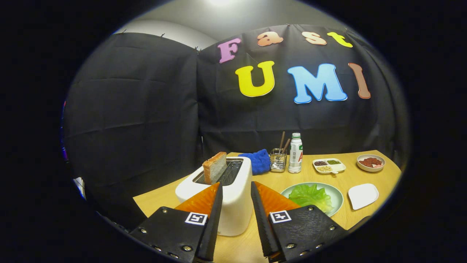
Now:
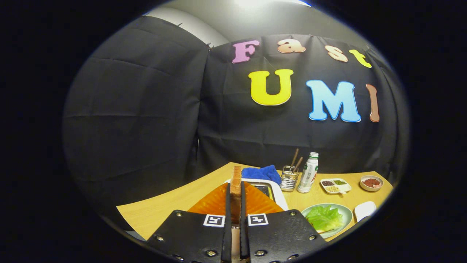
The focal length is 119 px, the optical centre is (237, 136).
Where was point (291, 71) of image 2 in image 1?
[272, 62]
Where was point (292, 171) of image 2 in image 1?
[281, 153]
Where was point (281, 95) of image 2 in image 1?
[266, 85]
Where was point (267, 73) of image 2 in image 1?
[251, 67]
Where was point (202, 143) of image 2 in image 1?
[205, 139]
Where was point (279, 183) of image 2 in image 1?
[268, 164]
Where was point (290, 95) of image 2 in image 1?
[274, 84]
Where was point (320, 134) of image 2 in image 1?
[308, 116]
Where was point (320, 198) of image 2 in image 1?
[311, 178]
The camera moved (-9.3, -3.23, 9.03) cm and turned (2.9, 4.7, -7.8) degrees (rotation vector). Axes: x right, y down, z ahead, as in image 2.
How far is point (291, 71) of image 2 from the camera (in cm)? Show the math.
Same point in image 1: (272, 62)
Lens distortion: too large to triangulate
Estimated depth ≈ 63.8 cm
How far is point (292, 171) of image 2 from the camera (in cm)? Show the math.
Same point in image 1: (281, 153)
Lens distortion: too large to triangulate
Estimated depth ≈ 47.7 cm
